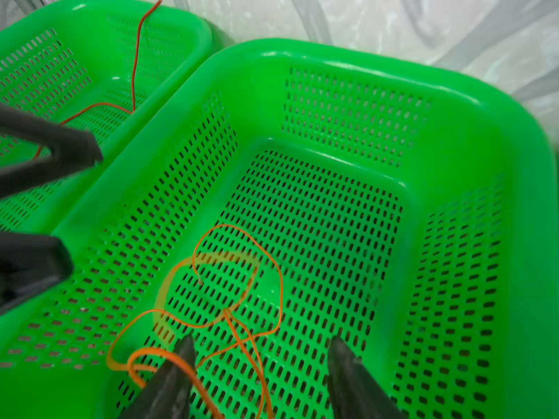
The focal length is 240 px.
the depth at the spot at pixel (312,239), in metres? ~0.236 metres
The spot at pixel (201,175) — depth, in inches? ~9.1 inches
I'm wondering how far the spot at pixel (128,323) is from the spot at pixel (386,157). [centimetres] ~28.5 centimetres
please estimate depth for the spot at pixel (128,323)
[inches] ~7.7 inches
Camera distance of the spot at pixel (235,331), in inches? ~7.8 inches
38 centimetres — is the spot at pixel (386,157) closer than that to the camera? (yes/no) Yes
